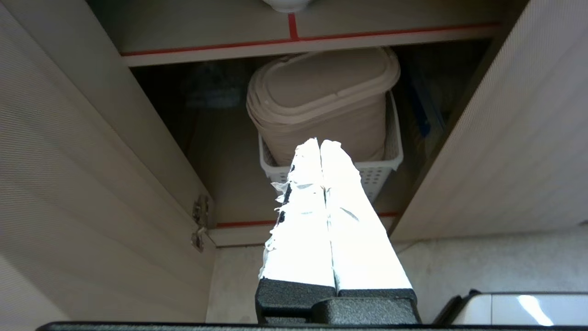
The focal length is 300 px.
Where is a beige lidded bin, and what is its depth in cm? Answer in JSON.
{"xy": [321, 96], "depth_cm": 45.3}
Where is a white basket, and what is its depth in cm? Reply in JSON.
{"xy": [381, 172], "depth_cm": 55.3}
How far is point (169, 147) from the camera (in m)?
0.497
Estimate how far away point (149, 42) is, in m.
0.387
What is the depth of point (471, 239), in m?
0.718
